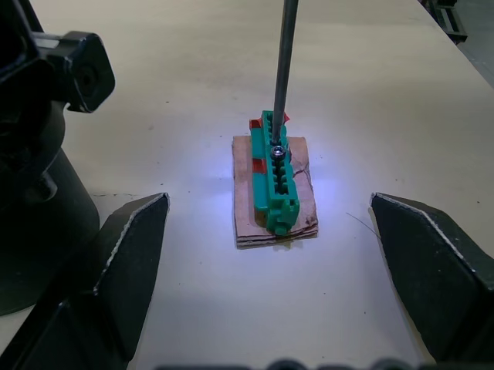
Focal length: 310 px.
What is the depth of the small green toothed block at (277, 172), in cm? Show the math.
True span ≈ 1.3 cm
Endpoints: (252, 174), (292, 171)
Span in the image = sqrt((292 - 252)^2 + (174 - 171)^2) = 40 px
Distance from the camera = focal length * true span / span in the image = 310 * 1.3 / 40 = 10.1 cm
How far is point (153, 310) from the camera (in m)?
0.08
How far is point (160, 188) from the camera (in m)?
0.11
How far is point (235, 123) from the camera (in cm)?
13.7
